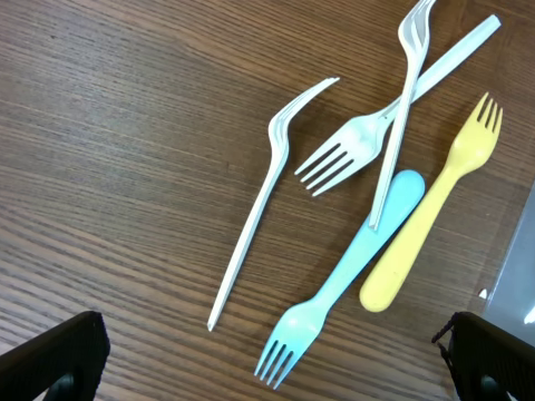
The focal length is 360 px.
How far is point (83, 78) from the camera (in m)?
0.21
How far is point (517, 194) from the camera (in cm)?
24.1
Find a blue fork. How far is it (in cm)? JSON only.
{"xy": [352, 267], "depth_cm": 22.2}
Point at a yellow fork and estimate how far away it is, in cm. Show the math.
Location: (431, 212)
Endpoints: (368, 311), (498, 106)
Size in pixels = sqrt((498 - 368)^2 + (311 - 106)^2) = 243 px
True size: about 15.8 cm
Depth = focal length * true size / size in pixels = 360 * 15.8 / 243 = 23.4 cm
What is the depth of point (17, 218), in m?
0.21
